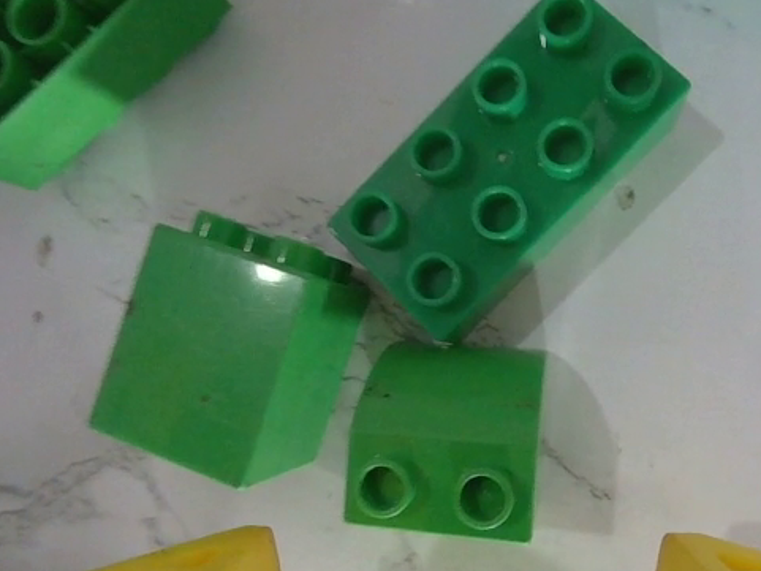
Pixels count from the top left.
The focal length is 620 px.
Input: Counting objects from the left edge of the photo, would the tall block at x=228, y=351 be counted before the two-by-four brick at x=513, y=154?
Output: yes
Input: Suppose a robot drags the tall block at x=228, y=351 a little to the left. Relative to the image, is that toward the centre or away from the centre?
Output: away from the centre
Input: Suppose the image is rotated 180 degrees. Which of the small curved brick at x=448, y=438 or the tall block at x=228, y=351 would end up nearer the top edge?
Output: the small curved brick
